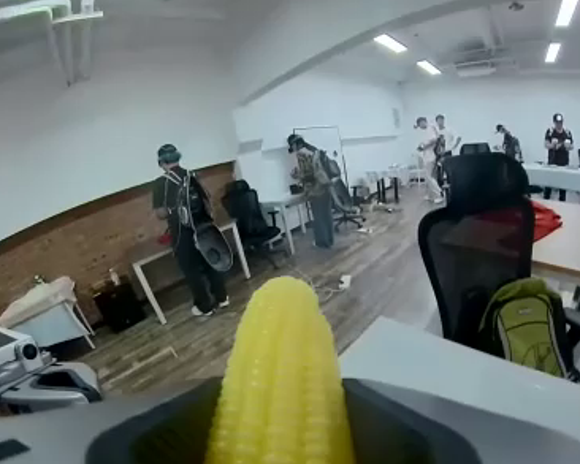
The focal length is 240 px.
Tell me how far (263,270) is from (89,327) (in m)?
2.209

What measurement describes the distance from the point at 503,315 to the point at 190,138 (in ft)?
10.534

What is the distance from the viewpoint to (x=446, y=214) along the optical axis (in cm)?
60.9

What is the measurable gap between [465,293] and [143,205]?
10.019ft

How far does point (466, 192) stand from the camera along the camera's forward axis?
0.578 meters

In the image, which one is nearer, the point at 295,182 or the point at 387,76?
the point at 295,182

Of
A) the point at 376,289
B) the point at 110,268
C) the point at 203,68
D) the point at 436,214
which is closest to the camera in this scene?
the point at 436,214

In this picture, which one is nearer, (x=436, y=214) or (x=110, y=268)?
(x=436, y=214)

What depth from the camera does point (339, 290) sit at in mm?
2165

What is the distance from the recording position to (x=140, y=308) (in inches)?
90.54

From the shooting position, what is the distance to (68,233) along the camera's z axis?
2.071 m

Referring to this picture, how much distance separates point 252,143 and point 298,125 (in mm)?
952

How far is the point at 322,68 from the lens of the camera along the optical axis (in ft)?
13.064

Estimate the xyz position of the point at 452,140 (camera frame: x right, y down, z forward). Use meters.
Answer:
(3.252, -1.923, 4.253)

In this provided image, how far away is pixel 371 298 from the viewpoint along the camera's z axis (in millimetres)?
1953

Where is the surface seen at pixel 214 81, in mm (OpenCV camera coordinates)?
(-963, -1981, 2849)

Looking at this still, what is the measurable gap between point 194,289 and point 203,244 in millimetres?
461

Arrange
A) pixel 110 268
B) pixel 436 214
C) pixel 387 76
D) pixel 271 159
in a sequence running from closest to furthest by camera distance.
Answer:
pixel 436 214 → pixel 110 268 → pixel 271 159 → pixel 387 76

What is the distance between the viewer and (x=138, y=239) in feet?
8.488

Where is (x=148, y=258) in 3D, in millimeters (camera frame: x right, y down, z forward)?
(-1317, 228, 2031)

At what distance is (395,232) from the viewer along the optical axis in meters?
3.253

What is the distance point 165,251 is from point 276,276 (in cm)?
123.1

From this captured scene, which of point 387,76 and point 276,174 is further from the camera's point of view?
point 387,76
